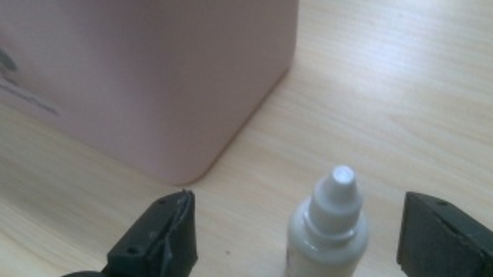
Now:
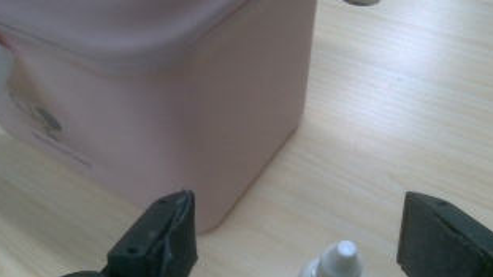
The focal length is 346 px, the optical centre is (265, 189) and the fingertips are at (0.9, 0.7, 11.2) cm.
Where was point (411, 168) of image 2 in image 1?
[415, 109]
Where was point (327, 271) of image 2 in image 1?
[320, 204]
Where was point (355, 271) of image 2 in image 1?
[354, 203]
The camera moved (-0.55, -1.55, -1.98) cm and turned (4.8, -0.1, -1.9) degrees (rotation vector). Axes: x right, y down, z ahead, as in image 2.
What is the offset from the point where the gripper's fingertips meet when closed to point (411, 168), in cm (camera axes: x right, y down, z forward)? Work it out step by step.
In image 1: (415, 109)
Lens distortion: small
Corrected for the turn = (415, 109) rotated by (-4.8, 0.1, 1.9) degrees = (416, 144)
Parallax in y = 144 - 168 = -24 px
Pixels from centre = 144 - 189 = -45 px
Depth = (focal length × move down - pixels from centre × move ahead) / parallax = (346 × (-1.55) - (-45) × (-1.98)) / (-24) = (-536.3 - 89.1) / (-24) = -625.4 / (-24) = 26.1 cm
Right of the camera = (x - centre x) × depth / focal length = (411 - 265) × 26.1 / 346 = 11.0 cm
Down from the camera = (y - centre y) × depth / focal length = (168 - 189) × 26.1 / 346 = -1.6 cm
From the fingertips = (right, down, depth) - fingertips = (11.0, -1.6, 26.1) - (0.9, 0.7, 11.2) = (10.1, -2.3, 14.9) cm
Between the fingers? no
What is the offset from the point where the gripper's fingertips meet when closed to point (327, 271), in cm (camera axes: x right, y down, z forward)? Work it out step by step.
In image 1: (320, 204)
Lens distortion: small
Corrected for the turn = (320, 204) rotated by (-4.8, 0.1, 1.9) degrees = (320, 235)
Parallax in y = 235 - 271 = -36 px
Pixels from centre = 235 - 189 = 46 px
Depth = (focal length × move down - pixels from centre × move ahead) / parallax = (346 × (-1.55) - 46 × (-1.98)) / (-36) = (-536.3 - (-91.08)) / (-36) = -445.22 / (-36) = 12.4 cm
Right of the camera = (x - centre x) × depth / focal length = (327 - 265) × 12.4 / 346 = 2.2 cm
Down from the camera = (y - centre y) × depth / focal length = (271 - 189) × 12.4 / 346 = 2.9 cm
From the fingertips = (right, down, depth) - fingertips = (2.2, 2.9, 12.4) - (0.9, 0.7, 11.2) = (1.3, 2.2, 1.2) cm
Between the fingers? no
